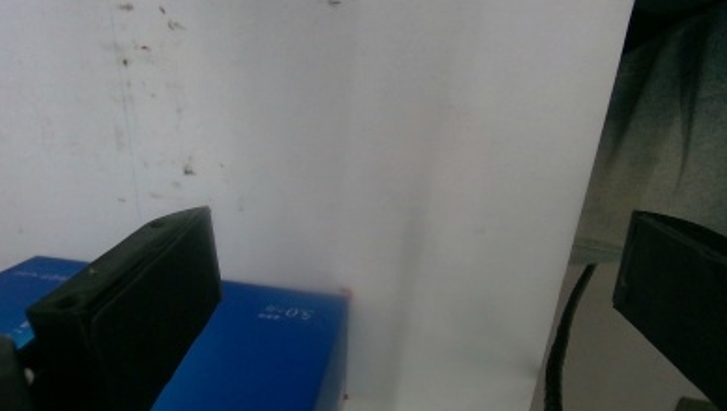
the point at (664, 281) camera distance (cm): 7.6
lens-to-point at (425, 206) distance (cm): 26.1
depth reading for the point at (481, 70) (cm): 23.0
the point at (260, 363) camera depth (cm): 22.1
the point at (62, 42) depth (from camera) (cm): 25.9
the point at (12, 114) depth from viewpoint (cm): 28.0
